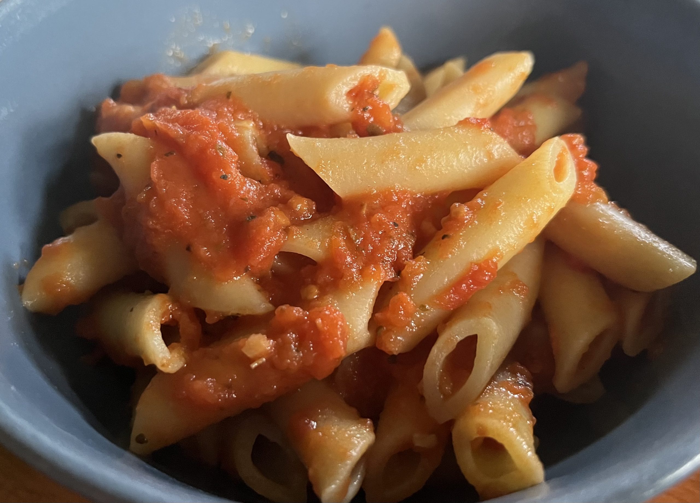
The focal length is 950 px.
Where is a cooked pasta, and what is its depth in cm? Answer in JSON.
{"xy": [475, 245], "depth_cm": 18.6}
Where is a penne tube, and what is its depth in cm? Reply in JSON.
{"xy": [409, 160], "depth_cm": 19.3}
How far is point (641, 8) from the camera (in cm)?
23.4
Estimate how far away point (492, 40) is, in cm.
26.4
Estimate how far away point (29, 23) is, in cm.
21.0
